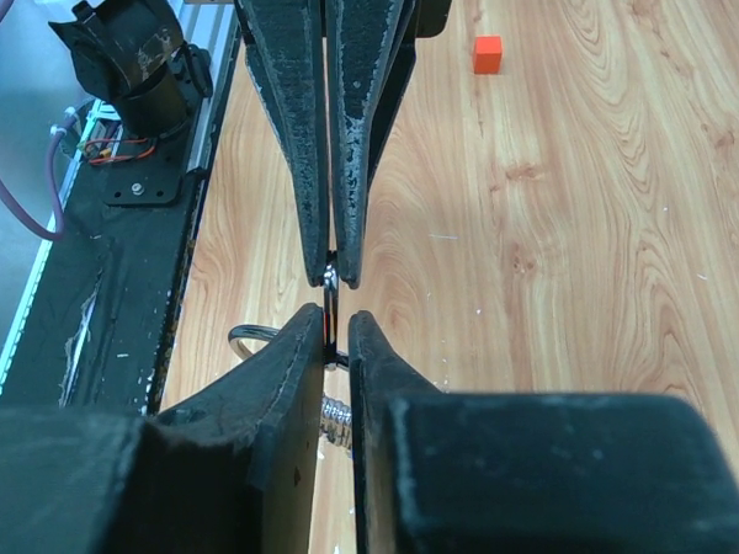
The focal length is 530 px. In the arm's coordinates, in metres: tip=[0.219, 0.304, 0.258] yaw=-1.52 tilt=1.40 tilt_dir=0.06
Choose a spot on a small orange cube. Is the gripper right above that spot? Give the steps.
Small orange cube: at (487, 43)
Spot straight below the gripper: (335, 319)
Gap right in the image ≈ 0.121 m
Gap up in the image ≈ 0.376 m
Image right, in the arm's axes = (cos(yaw), sin(yaw)) = (cos(-1.52), sin(-1.52)) = (0.051, -0.999)
Image up, in the arm's axes = (-sin(yaw), cos(yaw)) = (0.999, 0.051)
Move = gap right * image right + gap up * image up = 0.121 * (0.051, -0.999) + 0.376 * (0.999, 0.051) = (0.382, -0.102) m
Target = tip + move = (0.219, 0.304) + (0.382, -0.102) = (0.601, 0.202) m
Length of the move = sqrt(0.382^2 + (-0.102)^2) = 0.395 m
Lined up (within 0.02 m)? 0.395 >= 0.02, so no
